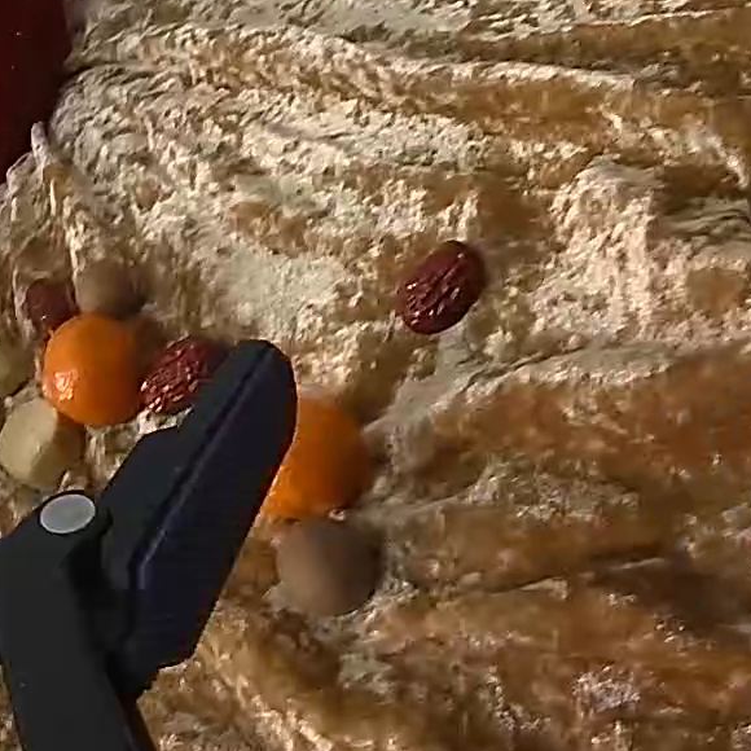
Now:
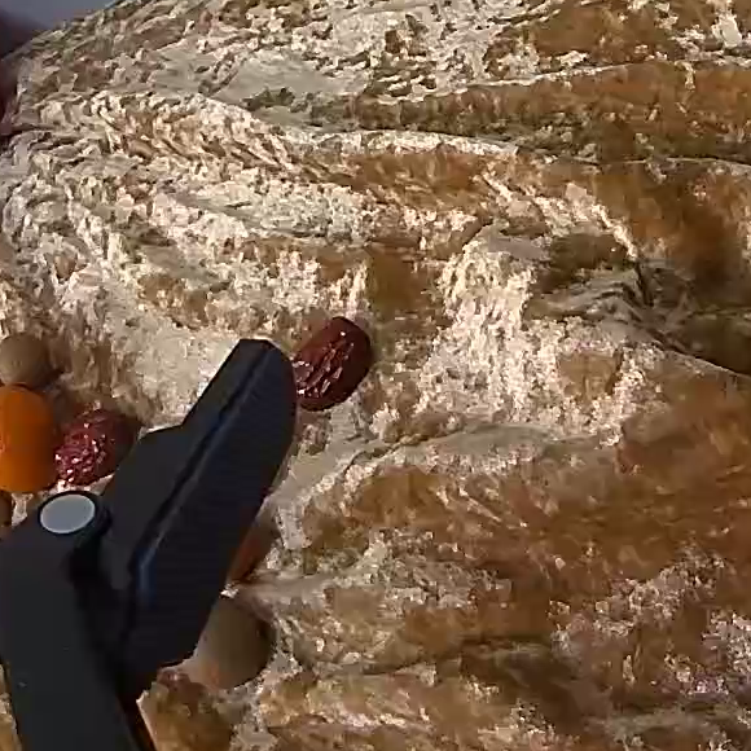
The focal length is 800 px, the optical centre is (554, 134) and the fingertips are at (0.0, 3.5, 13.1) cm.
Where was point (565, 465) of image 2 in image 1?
[698, 374]
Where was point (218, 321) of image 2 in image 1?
[318, 248]
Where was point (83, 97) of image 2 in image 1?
[164, 31]
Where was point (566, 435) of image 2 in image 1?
[698, 346]
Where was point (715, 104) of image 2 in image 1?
out of view
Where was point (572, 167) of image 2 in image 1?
[690, 99]
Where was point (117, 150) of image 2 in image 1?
[200, 83]
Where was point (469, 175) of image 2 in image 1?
[582, 106]
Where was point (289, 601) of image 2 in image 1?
[403, 523]
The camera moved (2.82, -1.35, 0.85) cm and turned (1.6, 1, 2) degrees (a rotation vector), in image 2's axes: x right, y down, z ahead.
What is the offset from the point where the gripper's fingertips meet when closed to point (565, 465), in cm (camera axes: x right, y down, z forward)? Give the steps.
In image 1: (698, 374)
Lens distortion: large, but it has little effect on this depth
With the camera's turn undone = (698, 374) rotated by (-1.6, -1, -2) degrees = (694, 393)
Parallax in x = 694 - 565 = 129 px
Pixels from centre = 694 - 554 = 140 px
Depth = (focal length * move right - pixels from centre * move ahead) / parallax = (800 * 2.82 - 140 * 0.85) / 129 = (2256 - 119) / 129 = 2137 / 129 = 16.6 cm
Right of the camera ~ 0.2 cm
Down from the camera ~ 7.3 cm
Offset = (right, down, depth) - fingertips = (0.2, 7.3, 16.6) - (0.0, 3.5, 13.1) = (0.2, 3.8, 3.5) cm
Would the fingertips close on that exact spot? no
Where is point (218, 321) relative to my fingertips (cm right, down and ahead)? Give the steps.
In image 1: (318, 248)
Lens distortion: too large to triangulate
Estimated depth ~ 22.6 cm
Right of the camera ~ -10.3 cm
Down from the camera ~ 5.8 cm
Offset = (right, down, depth) - fingertips = (-10.3, 5.8, 22.6) - (0.0, 3.5, 13.1) = (-10.3, 2.3, 9.5) cm
Would the fingertips close on that exact spot? no
